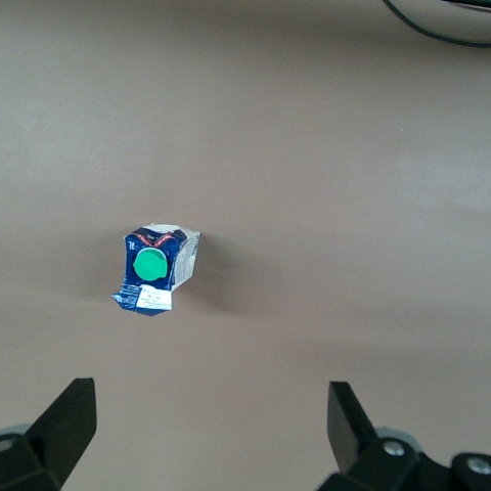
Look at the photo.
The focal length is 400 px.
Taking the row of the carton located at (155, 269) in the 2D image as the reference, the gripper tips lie below it.
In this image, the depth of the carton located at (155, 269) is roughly 401 mm.
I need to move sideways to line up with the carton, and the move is 74 mm left.
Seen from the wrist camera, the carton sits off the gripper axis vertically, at 9 mm up.
